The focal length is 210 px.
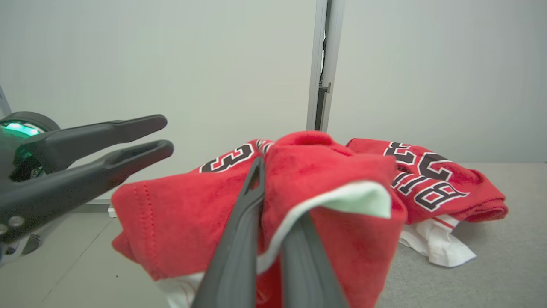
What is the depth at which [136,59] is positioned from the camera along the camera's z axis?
589 mm

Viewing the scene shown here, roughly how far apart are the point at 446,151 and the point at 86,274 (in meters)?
1.293

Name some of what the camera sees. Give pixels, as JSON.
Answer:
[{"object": "fabric", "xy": [192, 214]}]

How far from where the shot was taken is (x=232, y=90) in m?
0.649

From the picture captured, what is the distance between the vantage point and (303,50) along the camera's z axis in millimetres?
613

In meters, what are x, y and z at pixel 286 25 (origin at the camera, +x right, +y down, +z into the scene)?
(0.044, -0.360, 0.580)

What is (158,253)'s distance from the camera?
87 millimetres

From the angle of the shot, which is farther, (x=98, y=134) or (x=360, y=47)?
(x=360, y=47)

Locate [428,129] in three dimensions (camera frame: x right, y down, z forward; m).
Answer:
(0.574, -0.085, 0.744)

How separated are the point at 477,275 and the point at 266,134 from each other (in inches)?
23.39

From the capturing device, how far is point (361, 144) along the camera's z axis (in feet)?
1.167

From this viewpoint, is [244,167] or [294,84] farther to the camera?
[294,84]

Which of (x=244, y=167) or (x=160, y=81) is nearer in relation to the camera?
(x=244, y=167)

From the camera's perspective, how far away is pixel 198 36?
0.577m

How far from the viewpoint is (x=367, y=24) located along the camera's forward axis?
587 millimetres

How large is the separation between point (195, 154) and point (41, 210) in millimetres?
677

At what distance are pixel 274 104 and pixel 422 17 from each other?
0.497 metres

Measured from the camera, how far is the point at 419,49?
620 millimetres
